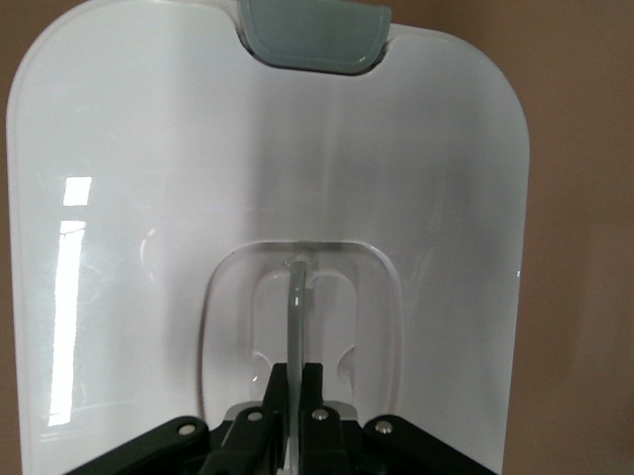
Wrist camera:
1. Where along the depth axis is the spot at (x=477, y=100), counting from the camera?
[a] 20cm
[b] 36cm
a
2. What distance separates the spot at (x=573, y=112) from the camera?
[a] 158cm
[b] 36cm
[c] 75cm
b
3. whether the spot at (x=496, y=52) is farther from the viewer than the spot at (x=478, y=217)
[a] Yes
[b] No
a
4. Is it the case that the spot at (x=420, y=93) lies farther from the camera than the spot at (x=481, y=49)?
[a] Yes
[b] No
b
